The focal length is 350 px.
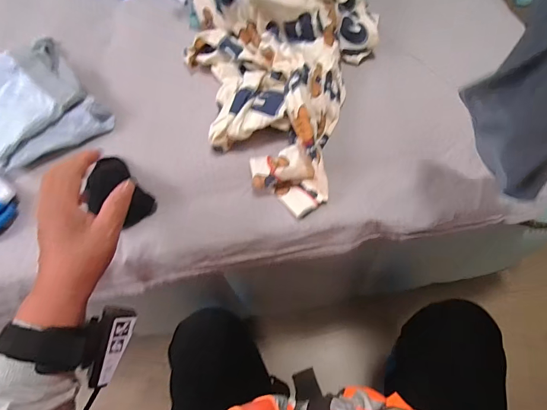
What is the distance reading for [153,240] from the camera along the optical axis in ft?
1.478

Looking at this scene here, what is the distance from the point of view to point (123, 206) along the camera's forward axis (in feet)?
1.145

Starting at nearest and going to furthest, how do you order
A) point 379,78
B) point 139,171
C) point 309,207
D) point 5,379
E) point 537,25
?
point 537,25
point 5,379
point 309,207
point 139,171
point 379,78

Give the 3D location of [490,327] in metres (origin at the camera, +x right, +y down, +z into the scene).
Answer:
(0.326, 0.183, 0.496)

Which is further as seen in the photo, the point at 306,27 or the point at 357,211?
the point at 306,27

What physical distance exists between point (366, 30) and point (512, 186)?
332 mm

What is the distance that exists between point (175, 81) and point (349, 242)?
14.87 inches

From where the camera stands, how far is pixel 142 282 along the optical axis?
0.468m

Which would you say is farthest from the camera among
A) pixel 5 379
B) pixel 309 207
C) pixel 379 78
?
pixel 379 78

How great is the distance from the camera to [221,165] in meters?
0.493

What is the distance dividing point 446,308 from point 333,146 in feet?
1.049

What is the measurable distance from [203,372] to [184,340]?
0.172 ft

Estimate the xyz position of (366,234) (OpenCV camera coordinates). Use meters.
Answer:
(0.126, 0.039, 0.457)

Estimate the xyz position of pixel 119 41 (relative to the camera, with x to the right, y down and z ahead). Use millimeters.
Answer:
(-271, -291, 640)

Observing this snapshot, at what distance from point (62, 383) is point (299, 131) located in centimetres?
34.8

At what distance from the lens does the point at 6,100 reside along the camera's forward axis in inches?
21.25

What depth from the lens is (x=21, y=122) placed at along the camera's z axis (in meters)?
0.485

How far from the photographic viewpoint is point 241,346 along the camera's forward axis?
536 millimetres

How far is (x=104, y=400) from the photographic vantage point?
847 millimetres

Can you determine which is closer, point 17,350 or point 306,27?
point 17,350

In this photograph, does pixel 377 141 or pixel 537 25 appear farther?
pixel 377 141

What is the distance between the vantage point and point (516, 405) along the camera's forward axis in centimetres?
86.3

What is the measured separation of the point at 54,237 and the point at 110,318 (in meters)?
0.090
